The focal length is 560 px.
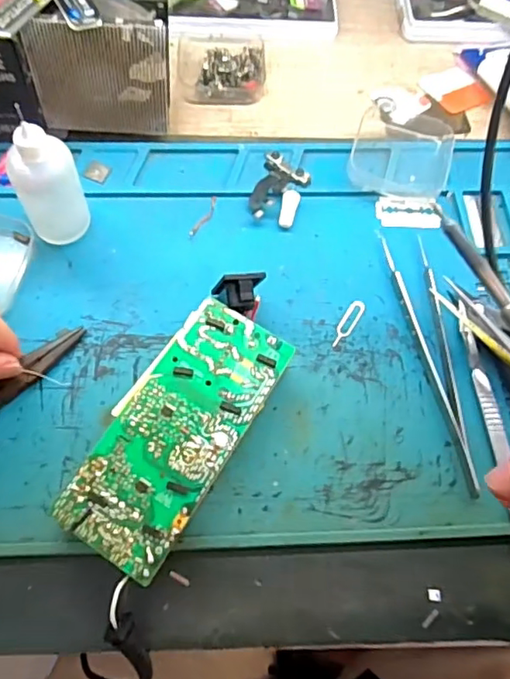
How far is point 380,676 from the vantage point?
1.721 feet

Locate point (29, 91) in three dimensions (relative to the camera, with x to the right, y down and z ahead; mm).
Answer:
(-136, -150, 323)

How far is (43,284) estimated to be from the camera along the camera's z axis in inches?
12.67

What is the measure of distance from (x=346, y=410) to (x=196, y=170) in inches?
7.08

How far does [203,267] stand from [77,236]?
0.08m

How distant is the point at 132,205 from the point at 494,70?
27.7cm

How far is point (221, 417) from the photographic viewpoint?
0.28 m

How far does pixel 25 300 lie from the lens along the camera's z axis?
0.32 metres

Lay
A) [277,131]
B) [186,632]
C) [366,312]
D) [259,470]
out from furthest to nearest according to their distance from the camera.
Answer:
1. [277,131]
2. [366,312]
3. [259,470]
4. [186,632]

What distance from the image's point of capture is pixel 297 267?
13.51 inches

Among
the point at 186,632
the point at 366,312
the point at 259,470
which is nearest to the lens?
the point at 186,632

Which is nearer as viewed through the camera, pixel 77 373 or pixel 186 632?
pixel 186 632

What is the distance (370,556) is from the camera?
0.29 meters

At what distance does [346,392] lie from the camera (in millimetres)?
317

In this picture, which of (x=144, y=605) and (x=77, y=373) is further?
(x=77, y=373)

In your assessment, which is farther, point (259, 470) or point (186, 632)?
point (259, 470)

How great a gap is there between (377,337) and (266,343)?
73 millimetres

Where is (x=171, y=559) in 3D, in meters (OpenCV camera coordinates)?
(-0.041, 0.107, 0.278)

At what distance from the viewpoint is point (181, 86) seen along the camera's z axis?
0.39 m

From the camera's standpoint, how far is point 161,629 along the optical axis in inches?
10.54

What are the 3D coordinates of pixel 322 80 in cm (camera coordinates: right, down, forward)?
(5.0, -19.3, 40.7)

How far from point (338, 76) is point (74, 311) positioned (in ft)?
0.86

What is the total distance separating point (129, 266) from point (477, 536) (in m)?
0.23
